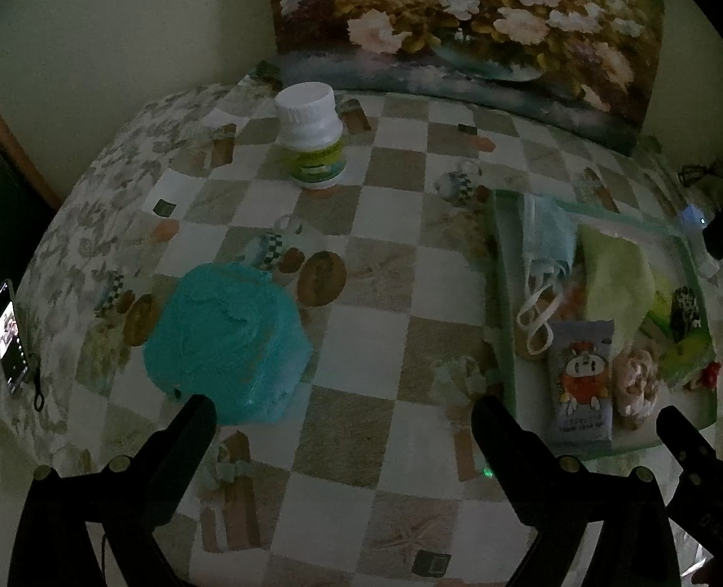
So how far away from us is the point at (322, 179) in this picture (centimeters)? About 28.3 centimeters from the camera.
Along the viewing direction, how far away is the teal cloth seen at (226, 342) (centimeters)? Depth: 14.1 centimeters.
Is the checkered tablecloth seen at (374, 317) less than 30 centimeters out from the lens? yes
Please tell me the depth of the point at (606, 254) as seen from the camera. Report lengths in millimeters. I'd say 206 millimeters.
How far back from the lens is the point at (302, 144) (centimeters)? It's roughly 24.4 centimeters from the lens.
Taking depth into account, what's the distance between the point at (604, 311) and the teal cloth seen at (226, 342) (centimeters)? roughly 25.8 centimeters
